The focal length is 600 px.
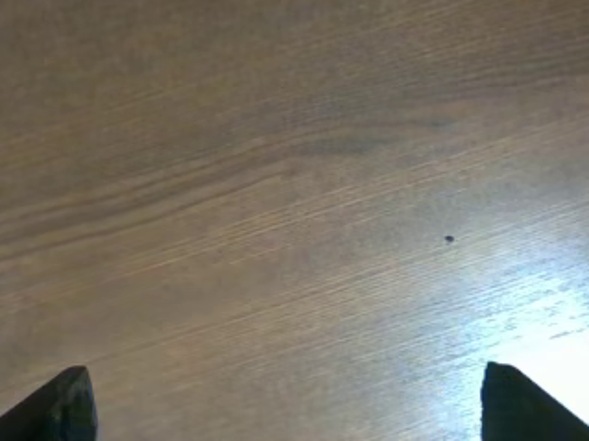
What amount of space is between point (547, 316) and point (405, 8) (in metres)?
0.209

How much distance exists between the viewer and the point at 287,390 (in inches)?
14.72

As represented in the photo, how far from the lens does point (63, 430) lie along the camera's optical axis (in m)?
0.083

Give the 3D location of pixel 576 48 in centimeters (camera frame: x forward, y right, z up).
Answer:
(36.0, 17.1, 10.4)

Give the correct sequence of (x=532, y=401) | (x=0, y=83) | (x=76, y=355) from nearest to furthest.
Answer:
(x=532, y=401) < (x=0, y=83) < (x=76, y=355)

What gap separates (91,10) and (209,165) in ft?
0.364

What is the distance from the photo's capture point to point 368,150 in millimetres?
357

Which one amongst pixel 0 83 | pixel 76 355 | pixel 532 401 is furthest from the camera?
pixel 76 355

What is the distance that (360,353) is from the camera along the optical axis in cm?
37.5

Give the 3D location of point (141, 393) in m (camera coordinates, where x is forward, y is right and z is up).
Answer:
(0.365, -0.093, -0.104)

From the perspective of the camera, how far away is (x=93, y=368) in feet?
1.182

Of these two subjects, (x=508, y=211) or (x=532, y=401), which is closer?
(x=532, y=401)

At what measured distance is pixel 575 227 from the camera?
1.234ft

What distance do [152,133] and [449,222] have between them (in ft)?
0.608

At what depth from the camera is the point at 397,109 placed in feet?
1.165

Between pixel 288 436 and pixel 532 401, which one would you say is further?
pixel 288 436

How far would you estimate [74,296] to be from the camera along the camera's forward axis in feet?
1.158

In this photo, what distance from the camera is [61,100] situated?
1.102ft

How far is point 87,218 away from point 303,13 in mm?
174

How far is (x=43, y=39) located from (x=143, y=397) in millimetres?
219

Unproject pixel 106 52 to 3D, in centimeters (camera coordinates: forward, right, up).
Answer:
(33.4, -10.8, 9.7)

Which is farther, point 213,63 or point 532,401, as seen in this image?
point 213,63

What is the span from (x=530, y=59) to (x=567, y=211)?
0.096m
